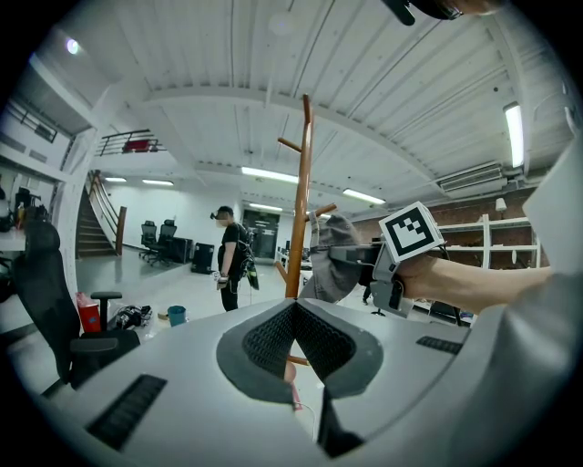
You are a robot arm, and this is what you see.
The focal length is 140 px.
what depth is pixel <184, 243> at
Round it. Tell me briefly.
The camera depth at pixel <184, 243> is 3.1 m.

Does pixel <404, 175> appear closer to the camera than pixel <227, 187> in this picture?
yep

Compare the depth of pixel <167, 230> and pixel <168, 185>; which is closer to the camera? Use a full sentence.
Between pixel <167, 230> and pixel <168, 185>, the one more in the foreground is pixel <167, 230>.

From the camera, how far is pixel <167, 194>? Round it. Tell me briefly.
Pixel <167, 194> appears at a camera distance of 3.4 m.

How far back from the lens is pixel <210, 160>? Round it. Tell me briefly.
The camera sees pixel <210, 160> at a depth of 2.7 m.

